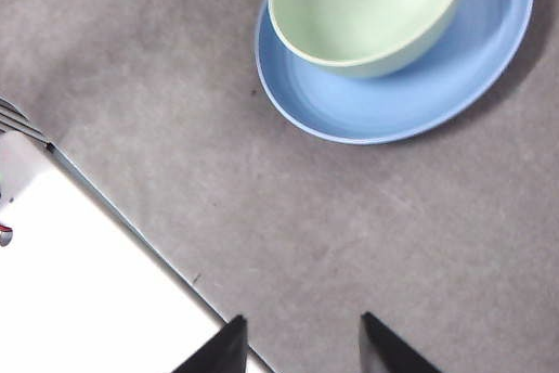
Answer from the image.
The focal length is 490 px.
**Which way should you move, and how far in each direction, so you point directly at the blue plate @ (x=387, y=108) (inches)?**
right 2.4; up 0.6

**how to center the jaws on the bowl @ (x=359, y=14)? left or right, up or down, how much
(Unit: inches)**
right 1.8; up 3.1

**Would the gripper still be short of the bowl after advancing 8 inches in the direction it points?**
yes

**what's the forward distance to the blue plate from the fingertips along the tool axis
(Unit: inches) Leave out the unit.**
10.0

